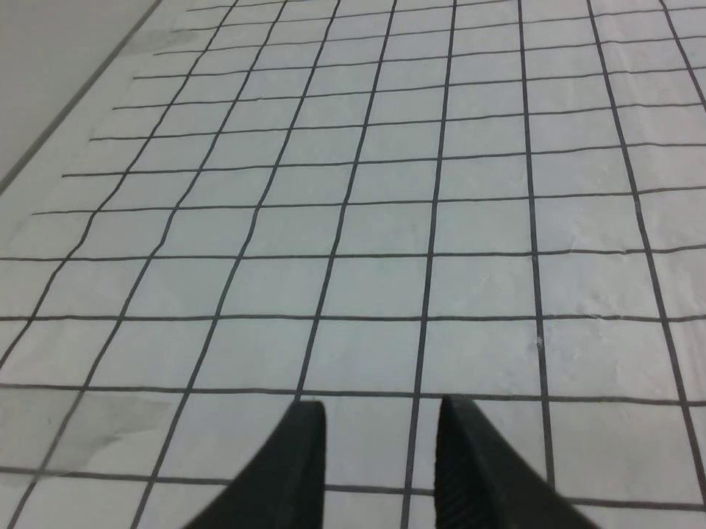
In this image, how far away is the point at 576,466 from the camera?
0.218m

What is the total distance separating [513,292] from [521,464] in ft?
0.637

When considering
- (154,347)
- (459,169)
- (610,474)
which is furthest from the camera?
(459,169)

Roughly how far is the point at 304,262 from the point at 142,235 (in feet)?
0.302

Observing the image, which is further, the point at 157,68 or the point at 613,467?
the point at 157,68

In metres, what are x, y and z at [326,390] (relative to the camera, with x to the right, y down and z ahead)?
(-0.010, 0.048, 0.254)

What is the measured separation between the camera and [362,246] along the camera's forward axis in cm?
31.4

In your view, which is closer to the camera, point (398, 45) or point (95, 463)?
point (95, 463)

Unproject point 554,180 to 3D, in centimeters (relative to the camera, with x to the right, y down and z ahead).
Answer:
(10.0, -4.2, 33.2)

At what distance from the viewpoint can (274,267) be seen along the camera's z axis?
31.1 centimetres

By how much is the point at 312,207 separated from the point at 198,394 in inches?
4.73

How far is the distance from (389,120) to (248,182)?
0.306 ft

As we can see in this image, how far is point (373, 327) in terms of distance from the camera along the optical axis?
0.275 meters

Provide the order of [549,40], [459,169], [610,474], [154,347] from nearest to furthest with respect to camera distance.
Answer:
1. [610,474]
2. [154,347]
3. [459,169]
4. [549,40]

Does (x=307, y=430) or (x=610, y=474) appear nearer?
(x=307, y=430)

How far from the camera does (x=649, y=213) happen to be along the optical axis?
0.305 m

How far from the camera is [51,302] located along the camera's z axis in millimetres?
313

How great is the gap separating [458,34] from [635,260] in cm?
24.5

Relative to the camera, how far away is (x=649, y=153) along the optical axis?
1.111ft

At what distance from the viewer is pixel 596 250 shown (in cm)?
29.2

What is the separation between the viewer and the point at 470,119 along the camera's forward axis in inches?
15.15

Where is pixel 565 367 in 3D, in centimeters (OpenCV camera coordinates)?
(7.9, 3.9, 24.7)

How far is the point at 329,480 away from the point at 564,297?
4.81 inches
